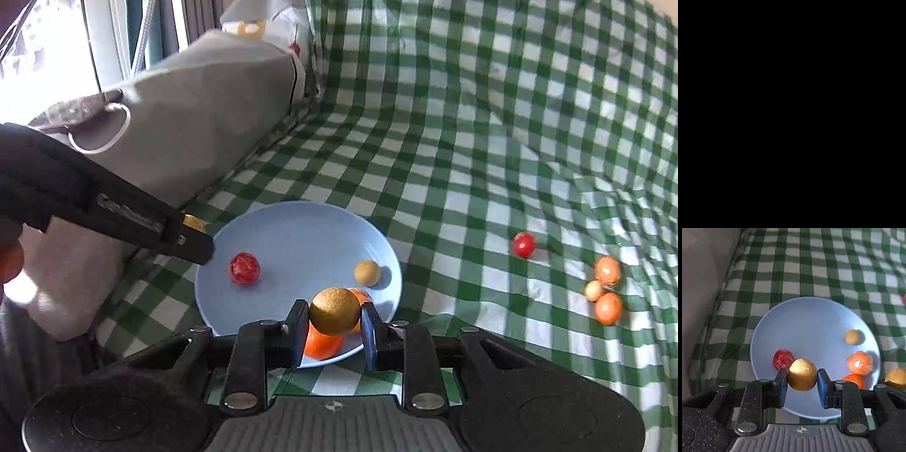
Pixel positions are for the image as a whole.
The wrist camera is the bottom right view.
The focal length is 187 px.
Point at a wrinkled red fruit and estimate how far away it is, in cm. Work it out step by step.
Position in the image: (783, 359)
Edges: (776, 368), (788, 350)
Apparent span = √((788 − 776)² + (368 − 350)²) = 22 px
Physical span ≈ 3.0 cm
Distance from the camera = focal length × physical span ÷ apparent span = 187 × 3.0 ÷ 22 = 25.5 cm
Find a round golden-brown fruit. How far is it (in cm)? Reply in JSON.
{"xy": [802, 378], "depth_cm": 13.2}
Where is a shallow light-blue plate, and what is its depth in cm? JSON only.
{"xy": [808, 316], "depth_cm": 31.4}
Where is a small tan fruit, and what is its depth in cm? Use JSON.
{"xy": [852, 336], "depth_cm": 29.6}
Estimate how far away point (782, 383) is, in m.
0.111
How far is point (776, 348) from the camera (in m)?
0.275
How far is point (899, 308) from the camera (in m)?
0.379
